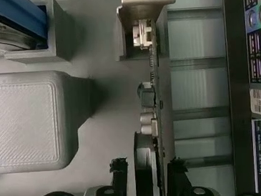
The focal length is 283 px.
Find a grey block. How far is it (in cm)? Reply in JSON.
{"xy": [21, 120], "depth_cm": 7.7}
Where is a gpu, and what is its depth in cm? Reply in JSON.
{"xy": [155, 120], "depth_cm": 14.3}
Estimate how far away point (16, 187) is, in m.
0.22
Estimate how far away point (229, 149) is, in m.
0.23
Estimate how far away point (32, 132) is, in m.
0.08
